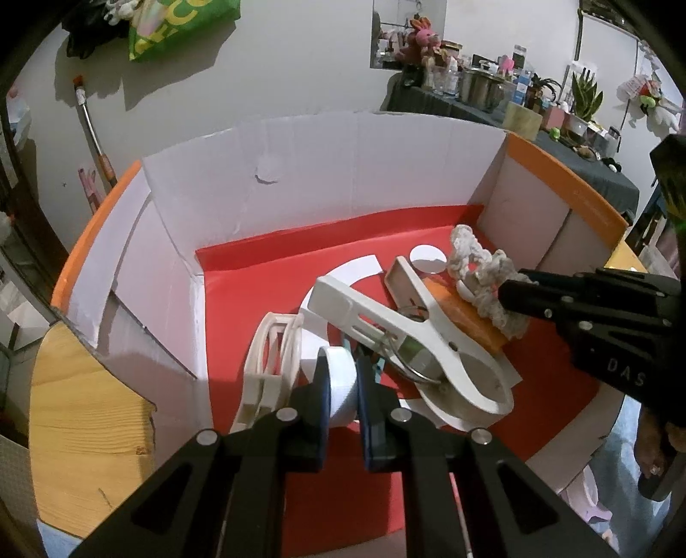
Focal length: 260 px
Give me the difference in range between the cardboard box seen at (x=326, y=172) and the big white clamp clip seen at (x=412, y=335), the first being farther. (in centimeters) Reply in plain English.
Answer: The cardboard box seen at (x=326, y=172) sits 3.8 cm further back.
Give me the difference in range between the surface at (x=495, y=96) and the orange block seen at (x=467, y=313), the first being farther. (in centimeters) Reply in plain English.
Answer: The surface at (x=495, y=96) sits 33.1 cm further back.
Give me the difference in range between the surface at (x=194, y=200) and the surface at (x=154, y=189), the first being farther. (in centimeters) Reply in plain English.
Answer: The surface at (x=194, y=200) sits 2.0 cm further back.
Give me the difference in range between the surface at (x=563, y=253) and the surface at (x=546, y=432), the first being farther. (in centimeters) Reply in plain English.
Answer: The surface at (x=563, y=253) sits 3.3 cm further back.
